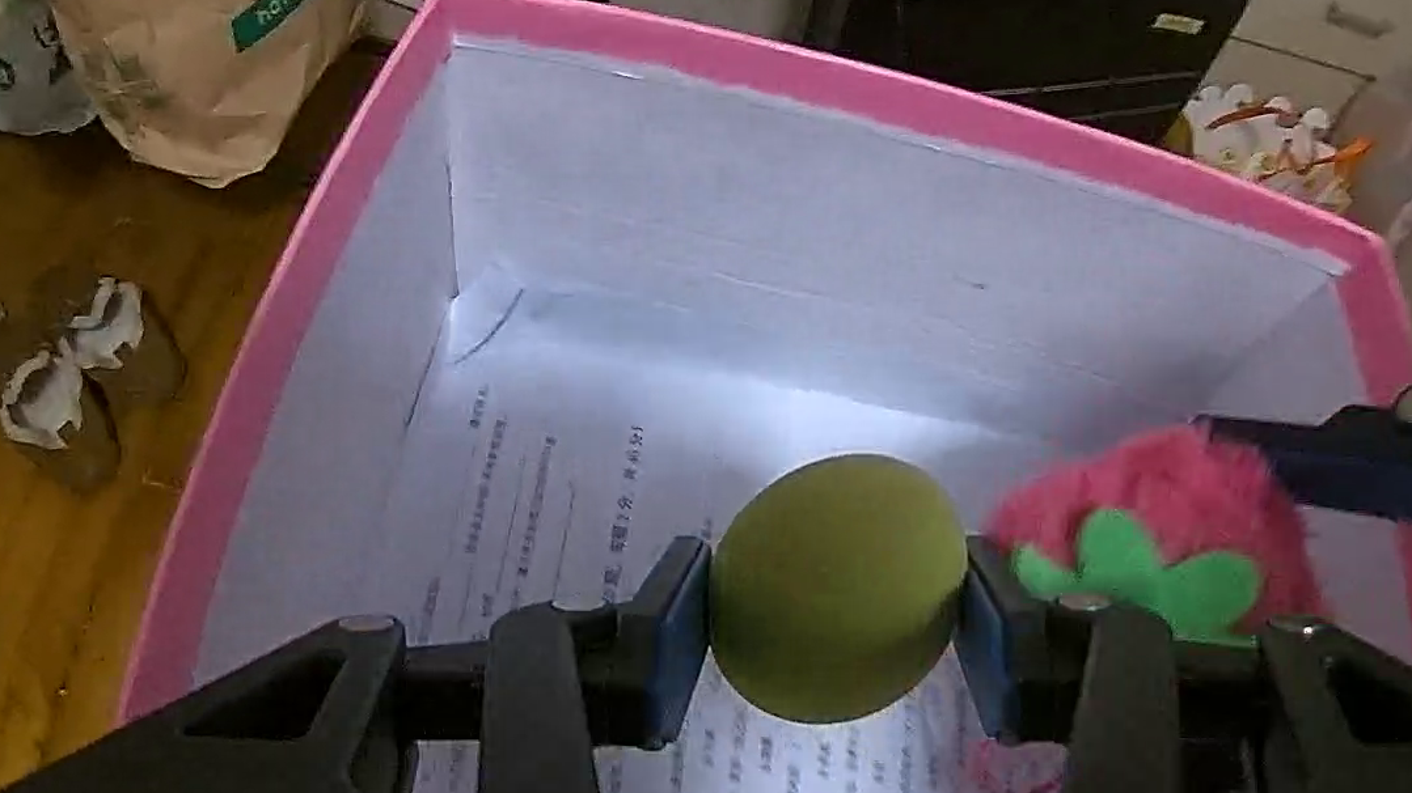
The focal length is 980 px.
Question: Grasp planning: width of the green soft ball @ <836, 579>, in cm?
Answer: 3.4 centimeters

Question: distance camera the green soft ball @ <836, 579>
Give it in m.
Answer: Close to 0.124 meters.

